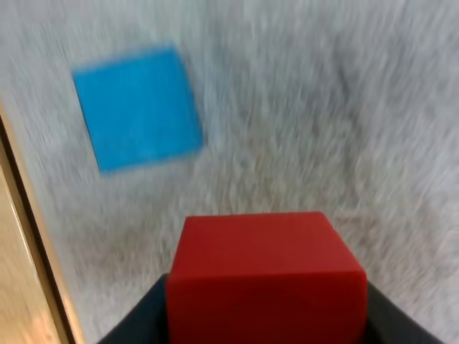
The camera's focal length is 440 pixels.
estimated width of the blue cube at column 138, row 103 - 42 mm
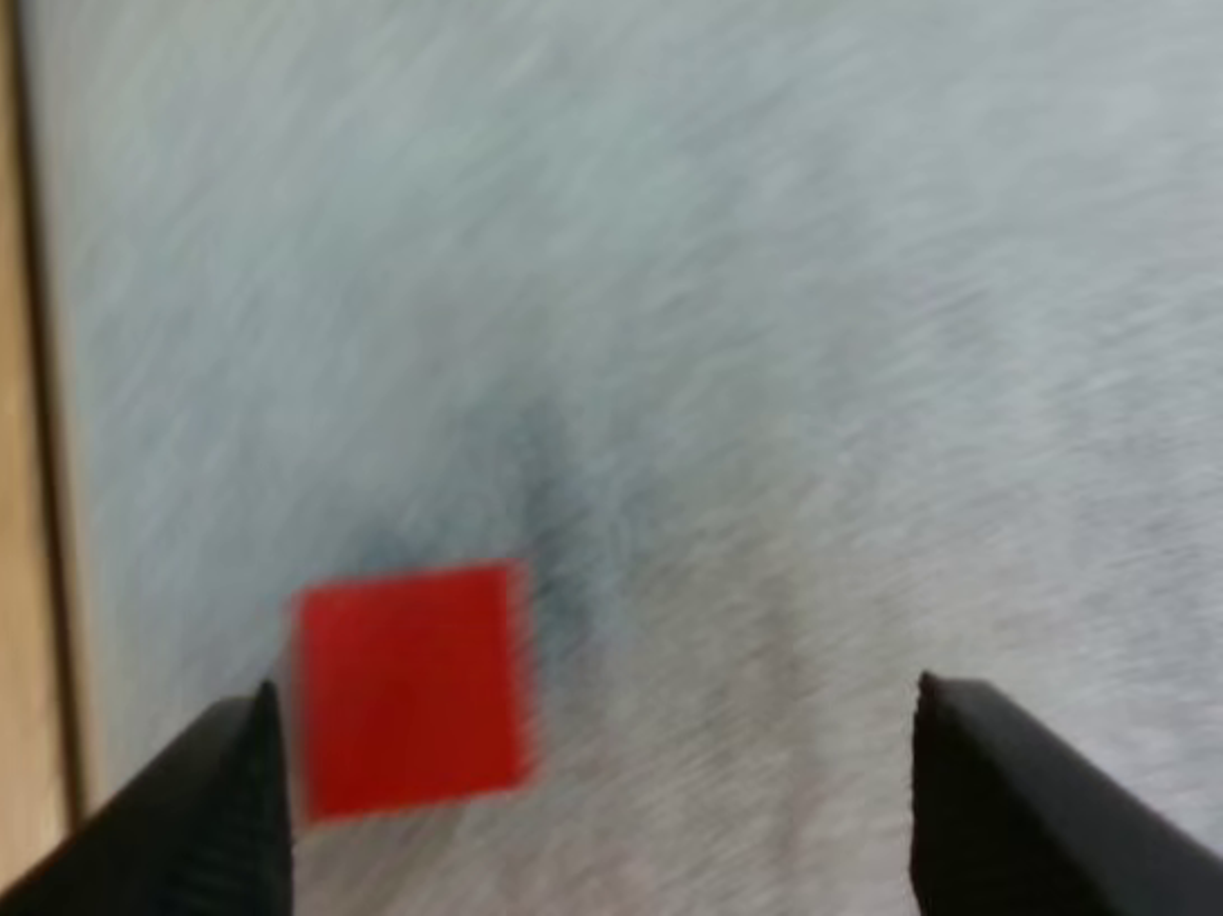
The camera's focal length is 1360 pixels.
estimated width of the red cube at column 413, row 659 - 45 mm
